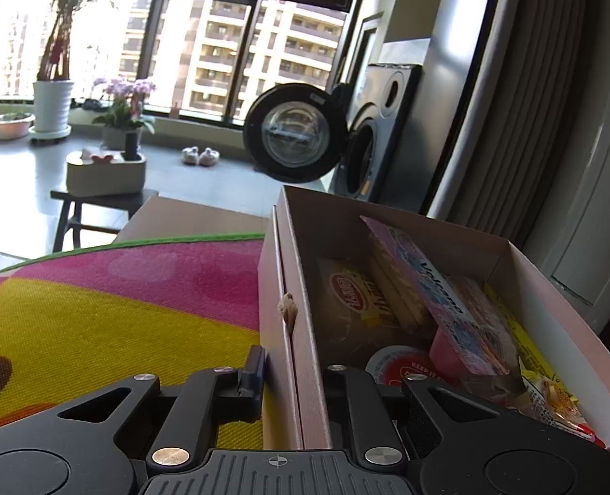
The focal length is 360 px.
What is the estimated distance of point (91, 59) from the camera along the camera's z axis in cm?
217.7

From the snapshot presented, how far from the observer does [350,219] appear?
0.253m

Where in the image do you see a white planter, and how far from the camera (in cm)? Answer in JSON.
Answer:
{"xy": [104, 178], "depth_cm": 88.5}

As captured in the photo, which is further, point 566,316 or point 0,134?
point 0,134

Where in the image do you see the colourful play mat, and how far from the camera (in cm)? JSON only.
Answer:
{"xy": [83, 323], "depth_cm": 16.3}

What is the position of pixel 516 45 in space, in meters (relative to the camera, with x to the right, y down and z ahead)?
(0.513, -0.490, 0.656)

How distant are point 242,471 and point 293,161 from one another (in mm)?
1757

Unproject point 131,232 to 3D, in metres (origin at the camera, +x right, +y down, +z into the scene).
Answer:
(-0.140, -0.014, 0.270)

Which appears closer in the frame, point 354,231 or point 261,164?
point 354,231

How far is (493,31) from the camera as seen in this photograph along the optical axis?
67.7cm

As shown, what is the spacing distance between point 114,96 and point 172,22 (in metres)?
0.817

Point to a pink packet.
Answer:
(445, 303)

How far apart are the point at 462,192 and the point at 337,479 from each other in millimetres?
875

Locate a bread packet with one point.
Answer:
(353, 303)

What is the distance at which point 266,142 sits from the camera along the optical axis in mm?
1719

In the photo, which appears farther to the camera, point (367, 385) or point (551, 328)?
point (551, 328)

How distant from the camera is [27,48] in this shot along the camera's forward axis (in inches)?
75.22

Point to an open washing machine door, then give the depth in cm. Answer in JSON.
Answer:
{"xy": [293, 140], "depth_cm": 176.1}

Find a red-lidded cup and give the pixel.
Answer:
(401, 366)

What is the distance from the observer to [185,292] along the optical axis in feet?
0.683

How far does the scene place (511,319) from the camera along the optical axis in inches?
9.70

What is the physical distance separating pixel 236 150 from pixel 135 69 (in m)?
1.014

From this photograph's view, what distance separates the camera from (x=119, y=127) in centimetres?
190.7
